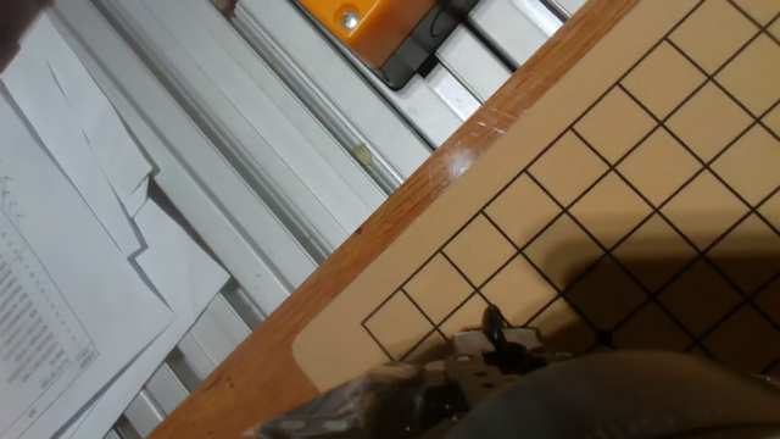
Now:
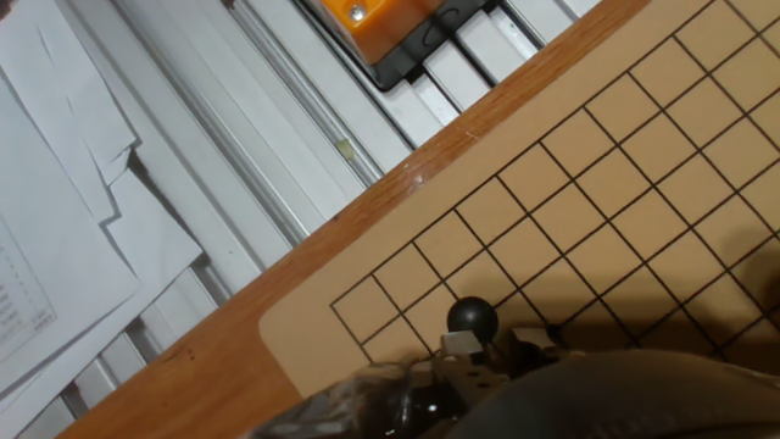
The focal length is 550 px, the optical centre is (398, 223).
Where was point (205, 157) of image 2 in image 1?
[221, 179]
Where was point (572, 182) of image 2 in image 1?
[611, 170]
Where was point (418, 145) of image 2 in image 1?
[438, 145]
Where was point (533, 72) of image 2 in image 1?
[558, 49]
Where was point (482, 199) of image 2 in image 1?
[511, 198]
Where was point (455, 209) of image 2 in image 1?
[483, 211]
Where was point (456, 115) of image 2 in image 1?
[476, 106]
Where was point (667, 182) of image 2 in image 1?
[720, 160]
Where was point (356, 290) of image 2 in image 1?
[387, 306]
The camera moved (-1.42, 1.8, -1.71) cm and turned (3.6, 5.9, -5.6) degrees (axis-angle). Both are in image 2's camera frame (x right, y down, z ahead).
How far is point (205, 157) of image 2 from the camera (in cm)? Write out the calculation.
Same point in image 1: (221, 179)
Lens distortion: small
Corrected for the turn = (221, 179) rotated by (-3.6, -5.9, 5.6) degrees = (161, 192)
Parallax in x = 161 − 205 = -44 px
Pixels from centre = 161 − 398 = -237 px
Depth = (focal length × move right − pixels from centre × move ahead) / parallax = (550 × (-1.42) − (-237) × (-1.71)) / (-44) = (-781 − 405.27) / (-44) = -1186.27 / (-44) = 27.0 cm
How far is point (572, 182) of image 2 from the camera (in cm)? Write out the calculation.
Same point in image 1: (611, 170)
Lens distortion: small
Corrected for the turn = (611, 170) rotated by (-3.6, -5.9, 5.6) degrees = (550, 223)
Parallax in y = 223 − 182 = 41 px
Pixels from centre = 223 − 223 = 0 px
Depth = (focal length × move down − pixels from centre × move ahead) / parallax = (550 × 1.8 − 0 × (-1.71)) / 41 = (990 − 0) / 41 = 990 / 41 = 24.1 cm
